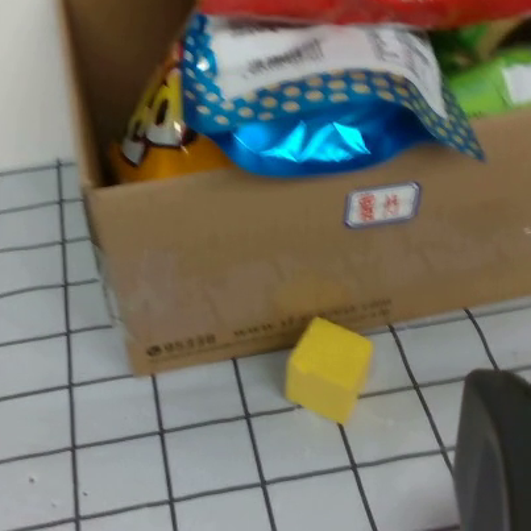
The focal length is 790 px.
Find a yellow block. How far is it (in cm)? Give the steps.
Pixel: (330, 368)
Endpoints: (309, 410), (345, 328)
Span in pixels = sqrt((345 - 309)^2 + (410 - 328)^2) = 90 px
Physical span: about 5.1 cm
Distance from the camera = focal length * physical span / span in pixels = 790 * 5.1 / 90 = 44.8 cm
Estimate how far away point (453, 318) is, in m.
0.488
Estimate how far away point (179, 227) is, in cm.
37.9
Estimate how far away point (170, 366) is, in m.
0.469
